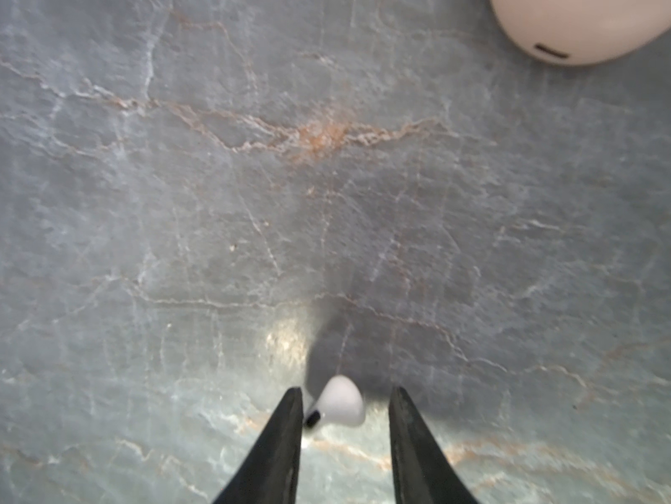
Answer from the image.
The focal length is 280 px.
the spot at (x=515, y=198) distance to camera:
0.08 m.
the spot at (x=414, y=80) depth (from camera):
0.08 m.
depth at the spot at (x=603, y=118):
0.08 m.
